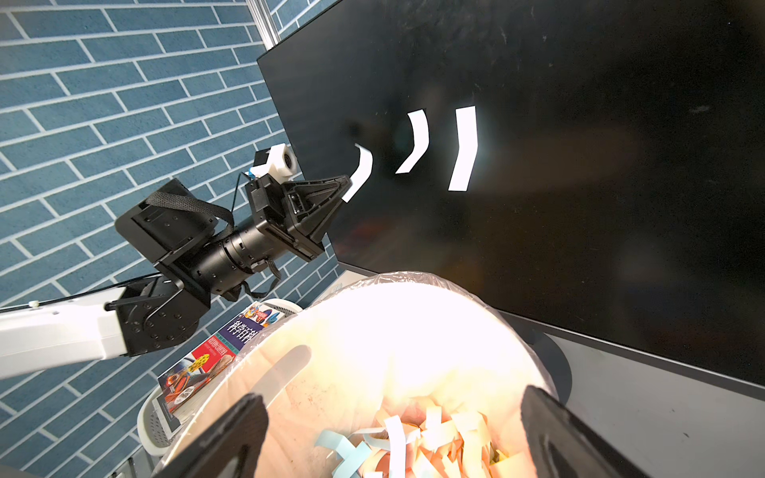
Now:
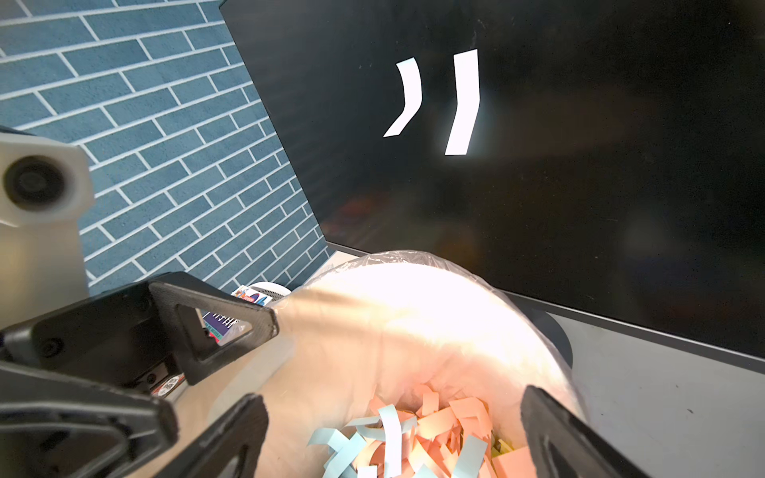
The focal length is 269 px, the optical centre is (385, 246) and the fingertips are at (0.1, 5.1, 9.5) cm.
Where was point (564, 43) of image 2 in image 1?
[555, 98]
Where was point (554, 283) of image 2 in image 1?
[548, 304]
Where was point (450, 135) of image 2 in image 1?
[452, 174]
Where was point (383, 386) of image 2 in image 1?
[389, 399]
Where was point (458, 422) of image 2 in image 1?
[459, 435]
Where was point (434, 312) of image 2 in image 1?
[437, 328]
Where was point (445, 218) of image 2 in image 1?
[449, 243]
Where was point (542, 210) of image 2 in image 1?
[535, 239]
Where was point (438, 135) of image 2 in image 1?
[442, 173]
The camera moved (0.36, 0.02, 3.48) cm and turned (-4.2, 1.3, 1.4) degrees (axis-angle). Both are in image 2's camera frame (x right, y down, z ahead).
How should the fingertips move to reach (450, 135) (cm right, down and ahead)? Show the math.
Match in image 1: (452, 174)
Lens distortion: small, but non-square pixels can throw off triangulation
Estimated depth ≈ 25.4 cm
Right of the camera ≈ 6.2 cm
Down from the camera ≈ -9.8 cm
Offset = (right, down, depth) − fingertips = (6.2, -9.8, 25.4) − (0.1, 5.1, 9.5) = (6.1, -14.9, 15.9) cm
Between the fingers? no
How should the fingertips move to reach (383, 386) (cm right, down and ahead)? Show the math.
Match in image 1: (389, 399)
Lens distortion: small, but non-square pixels can throw off triangulation
Estimated depth ≈ 32.1 cm
Right of the camera ≈ -0.3 cm
Down from the camera ≈ 15.6 cm
Offset = (right, down, depth) − fingertips = (-0.3, 15.6, 32.1) − (0.1, 5.1, 9.5) = (-0.4, 10.5, 22.6) cm
Between the fingers? no
